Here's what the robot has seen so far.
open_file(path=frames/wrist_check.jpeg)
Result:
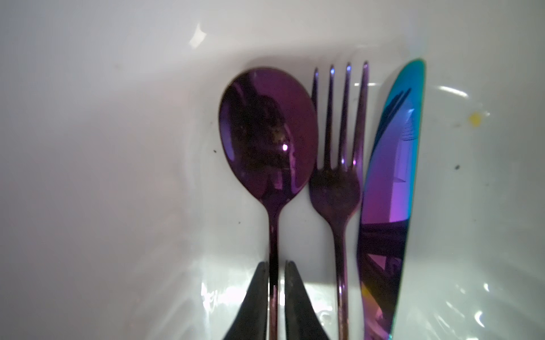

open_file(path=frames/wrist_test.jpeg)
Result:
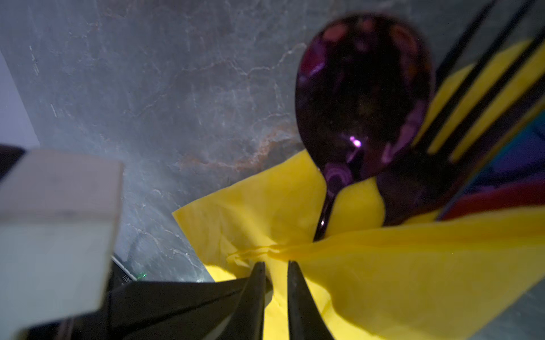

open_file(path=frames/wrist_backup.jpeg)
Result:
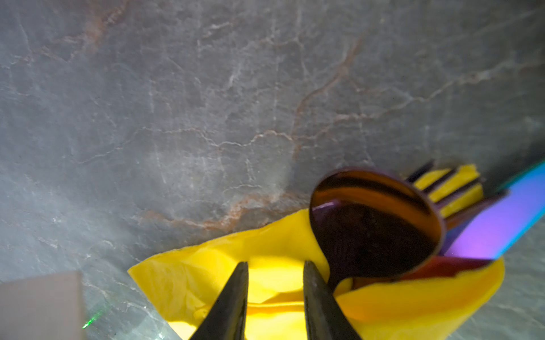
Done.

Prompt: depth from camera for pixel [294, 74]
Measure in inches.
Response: 2.9 inches

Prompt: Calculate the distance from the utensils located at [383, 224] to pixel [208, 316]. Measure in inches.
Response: 2.8 inches

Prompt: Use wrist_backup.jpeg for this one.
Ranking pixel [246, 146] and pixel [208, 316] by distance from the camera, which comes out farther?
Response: Pixel [246, 146]

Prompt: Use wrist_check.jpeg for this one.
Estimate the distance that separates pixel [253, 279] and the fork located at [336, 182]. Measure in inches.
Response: 2.1 inches

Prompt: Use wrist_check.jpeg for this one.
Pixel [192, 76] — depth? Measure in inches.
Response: 3.2 inches

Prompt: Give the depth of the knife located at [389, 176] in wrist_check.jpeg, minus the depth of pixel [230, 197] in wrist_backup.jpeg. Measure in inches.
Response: -0.9 inches

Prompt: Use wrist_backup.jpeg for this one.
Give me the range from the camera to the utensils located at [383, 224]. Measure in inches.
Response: 3.0 inches

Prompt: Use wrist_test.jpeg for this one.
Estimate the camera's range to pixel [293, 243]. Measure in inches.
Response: 4.0 inches

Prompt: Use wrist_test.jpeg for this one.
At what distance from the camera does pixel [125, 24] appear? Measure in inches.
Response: 5.0 inches

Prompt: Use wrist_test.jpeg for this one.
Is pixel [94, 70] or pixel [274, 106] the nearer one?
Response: Pixel [274, 106]

